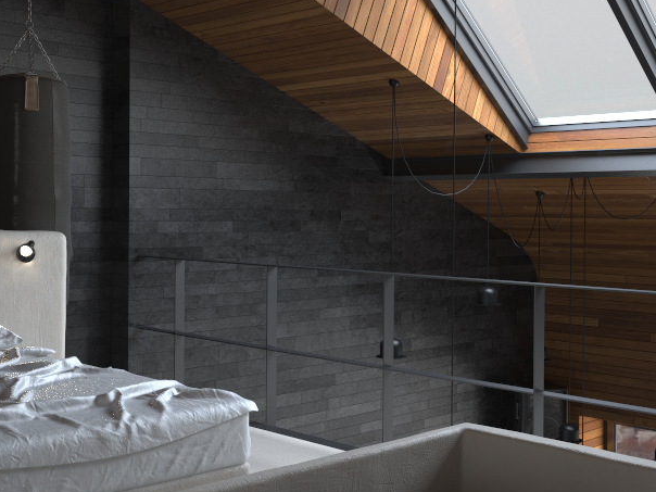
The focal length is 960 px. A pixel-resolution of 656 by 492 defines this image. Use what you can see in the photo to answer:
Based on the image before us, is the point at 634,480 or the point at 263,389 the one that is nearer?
the point at 634,480

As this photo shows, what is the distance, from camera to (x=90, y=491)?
106 inches

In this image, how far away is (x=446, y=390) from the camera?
873cm

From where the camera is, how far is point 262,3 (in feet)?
19.6

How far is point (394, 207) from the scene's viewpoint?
8.20 meters

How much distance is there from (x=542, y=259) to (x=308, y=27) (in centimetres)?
428

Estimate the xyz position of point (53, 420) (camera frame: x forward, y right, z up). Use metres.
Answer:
(2.77, -0.76, -0.48)

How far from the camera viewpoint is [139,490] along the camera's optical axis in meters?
2.79

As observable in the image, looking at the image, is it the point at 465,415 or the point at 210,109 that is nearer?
the point at 210,109

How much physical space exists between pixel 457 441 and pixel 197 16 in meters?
4.38

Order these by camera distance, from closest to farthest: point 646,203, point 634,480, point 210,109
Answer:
point 634,480
point 210,109
point 646,203

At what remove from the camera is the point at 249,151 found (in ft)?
23.4

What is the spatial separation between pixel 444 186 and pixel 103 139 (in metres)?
3.11

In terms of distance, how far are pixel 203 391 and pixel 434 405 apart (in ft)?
19.0

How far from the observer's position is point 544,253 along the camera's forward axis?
368 inches

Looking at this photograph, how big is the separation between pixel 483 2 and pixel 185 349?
315 cm

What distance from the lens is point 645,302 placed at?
8.75m

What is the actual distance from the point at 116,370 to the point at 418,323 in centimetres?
513

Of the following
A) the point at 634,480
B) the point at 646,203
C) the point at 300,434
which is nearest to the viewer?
the point at 634,480

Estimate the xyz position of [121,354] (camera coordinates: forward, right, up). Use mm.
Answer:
(6605, -1372, -723)

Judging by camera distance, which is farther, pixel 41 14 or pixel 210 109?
pixel 210 109

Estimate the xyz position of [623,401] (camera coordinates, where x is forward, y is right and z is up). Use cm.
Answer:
(895, 280, -147)

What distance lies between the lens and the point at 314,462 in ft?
8.15
